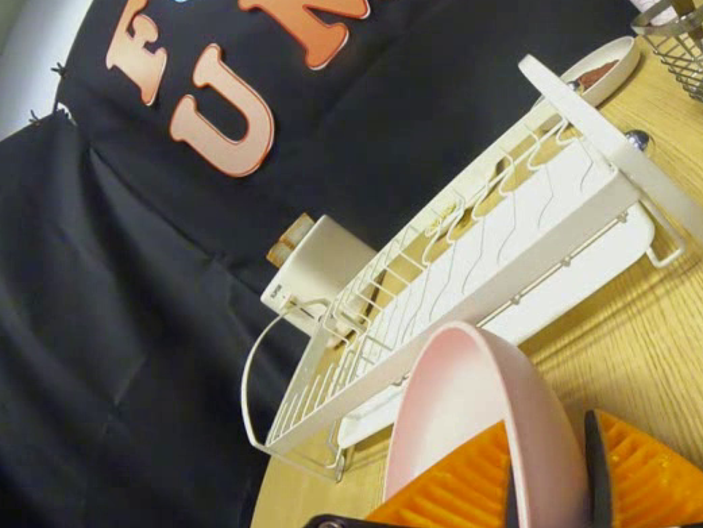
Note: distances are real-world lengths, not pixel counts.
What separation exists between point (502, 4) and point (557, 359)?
703 millimetres

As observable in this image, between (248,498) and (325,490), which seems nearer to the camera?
(325,490)

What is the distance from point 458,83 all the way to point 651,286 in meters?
0.66

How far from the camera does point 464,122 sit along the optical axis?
2.517ft

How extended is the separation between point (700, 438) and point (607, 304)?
11.6 centimetres

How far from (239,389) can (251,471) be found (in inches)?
8.87

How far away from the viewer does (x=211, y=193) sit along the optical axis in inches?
42.44

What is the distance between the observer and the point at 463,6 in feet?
2.09

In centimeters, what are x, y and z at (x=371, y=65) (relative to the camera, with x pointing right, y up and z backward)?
(0.7, 41.9, -76.5)

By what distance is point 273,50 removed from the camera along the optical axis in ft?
2.67

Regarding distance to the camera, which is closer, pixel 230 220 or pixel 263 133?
pixel 263 133

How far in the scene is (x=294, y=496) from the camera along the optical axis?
0.49 meters

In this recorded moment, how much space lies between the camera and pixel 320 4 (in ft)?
2.38

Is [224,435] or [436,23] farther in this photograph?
[224,435]

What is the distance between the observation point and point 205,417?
95.8 centimetres

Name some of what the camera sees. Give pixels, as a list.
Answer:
- shallow dish (606, 69)
- white wire dish rack (498, 253)
- pale pink plate (466, 405)

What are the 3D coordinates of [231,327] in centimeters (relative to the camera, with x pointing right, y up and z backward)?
(-31.2, -17.5, -107.1)

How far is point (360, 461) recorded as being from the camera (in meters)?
0.38
